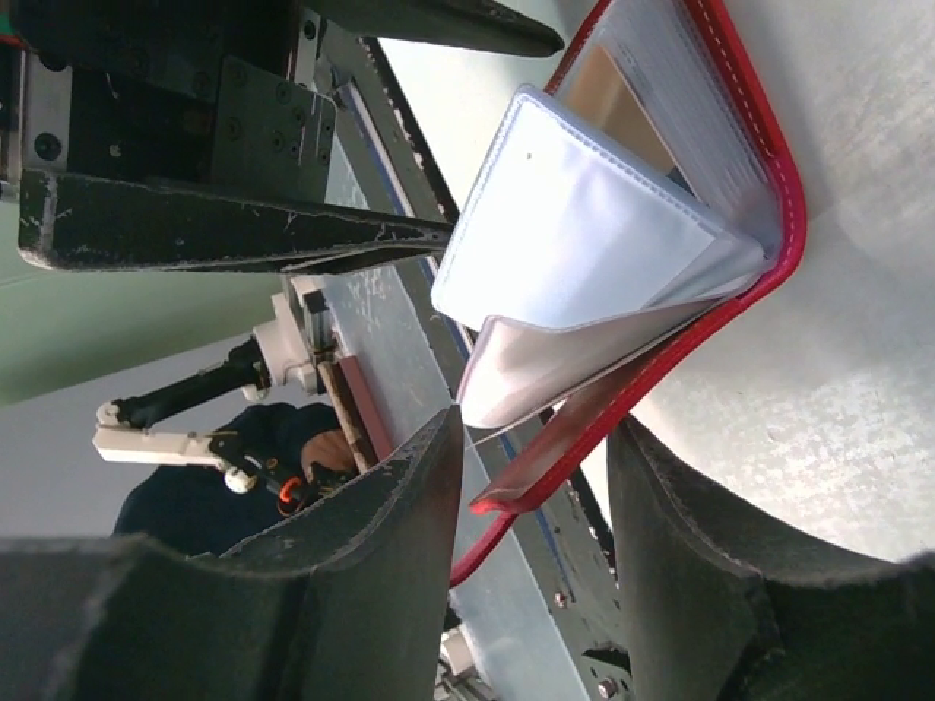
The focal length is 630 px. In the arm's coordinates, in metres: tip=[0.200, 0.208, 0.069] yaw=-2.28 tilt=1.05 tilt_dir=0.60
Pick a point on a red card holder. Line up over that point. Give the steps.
Red card holder: pixel (601, 402)
Spot straight below the gripper: (619, 385)
Offset right in the picture: about 0.005 m, ignoring height (the point only appears left of the landing spot because of the viewpoint)
Offset up in the picture: about 0.003 m
Picture right, in the arm's axes = (cos(yaw), sin(yaw)) = (cos(-2.28), sin(-2.28)) = (-0.651, -0.759)
Picture up, in the arm's axes = (-sin(yaw), cos(yaw)) = (0.759, -0.651)
Move = offset right * picture right + offset up * picture up = 0.005 * (-0.651, -0.759) + 0.003 * (0.759, -0.651) = (-0.001, -0.006) m
Goal = tip + move = (0.200, 0.208) + (-0.001, -0.006) = (0.199, 0.202) m
Distance to move = sqrt((-0.001)^2 + (-0.006)^2) = 0.006 m
Already lined up (within 0.02 m)? 0.006 < 0.02, so yes
